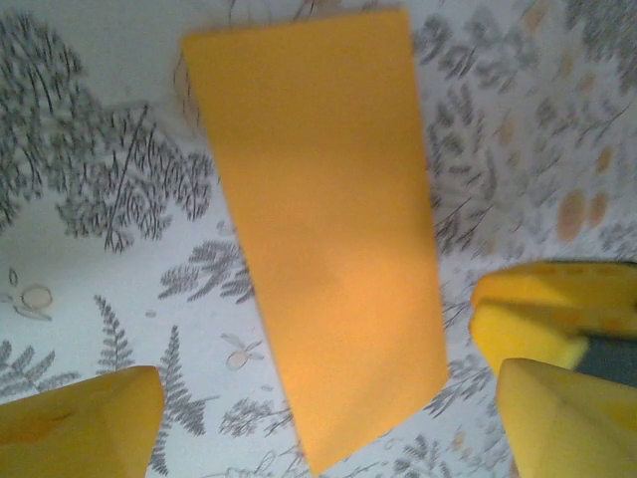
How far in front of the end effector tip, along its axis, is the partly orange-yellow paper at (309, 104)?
9.0cm
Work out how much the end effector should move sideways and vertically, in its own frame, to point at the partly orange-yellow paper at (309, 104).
left: 0.7cm, up: 5.3cm
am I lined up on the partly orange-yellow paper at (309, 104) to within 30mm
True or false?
false
